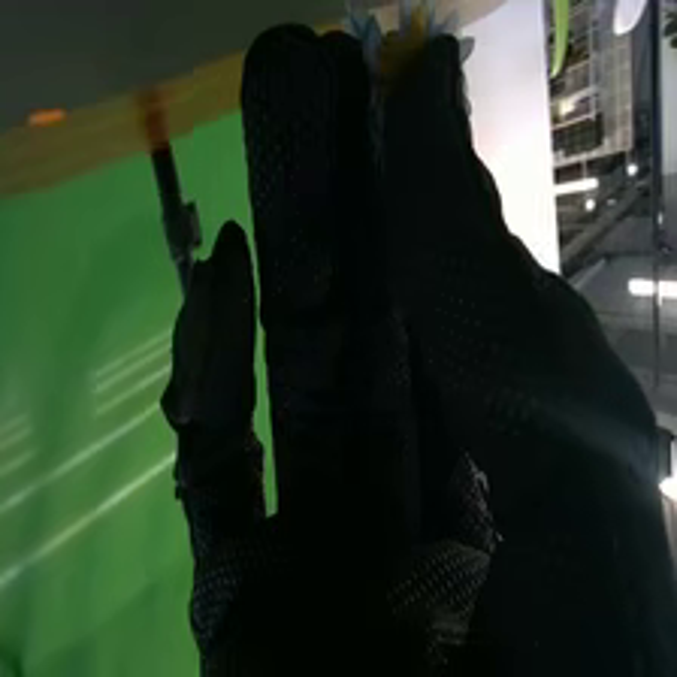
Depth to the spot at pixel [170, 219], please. roughly 37.5 centimeters
